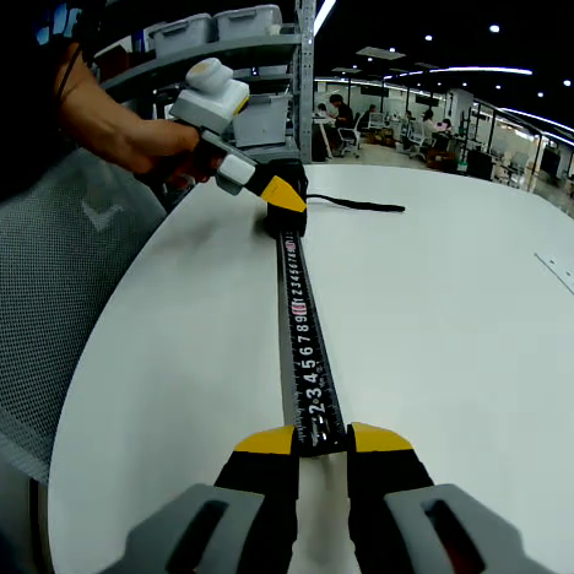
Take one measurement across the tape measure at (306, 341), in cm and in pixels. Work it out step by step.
Physical size ≈ 2.8 cm
Edge pixels: (281, 348), (323, 338)
Size in pixels = √((323 − 281)² + (348 − 338)²) = 43 px
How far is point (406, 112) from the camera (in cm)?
445.4
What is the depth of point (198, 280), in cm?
23.0
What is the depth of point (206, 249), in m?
0.273
